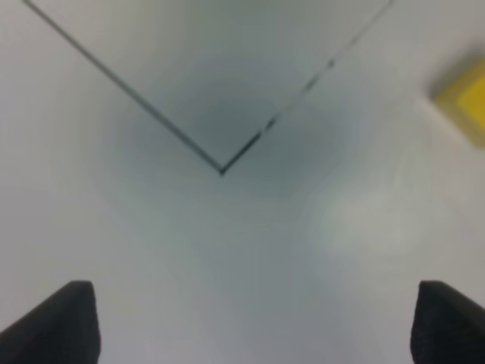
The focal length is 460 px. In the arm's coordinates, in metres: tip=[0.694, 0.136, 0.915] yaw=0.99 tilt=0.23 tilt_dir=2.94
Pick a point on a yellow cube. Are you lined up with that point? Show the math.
Yellow cube: at (462, 98)
Going straight down, the gripper lands at: (274, 183)
Gap right in the image ≈ 0.108 m
Gap up in the image ≈ 0.051 m
Image right, in the arm's axes = (cos(yaw), sin(yaw)) = (cos(0.99), sin(0.99)) = (0.549, 0.836)
Image up, in the arm's axes = (-sin(yaw), cos(yaw)) = (-0.836, 0.549)
Move = gap right × image right + gap up × image up = 0.108 × (0.549, 0.836) + 0.051 × (-0.836, 0.549) = (0.017, 0.118) m
Target = tip + move = (0.694, 0.136) + (0.017, 0.118) = (0.711, 0.254) m
Distance to move = √(0.017² + 0.118²) = 0.119 m
Lined up (within 0.02 m)? 0.119 ≥ 0.02, so no
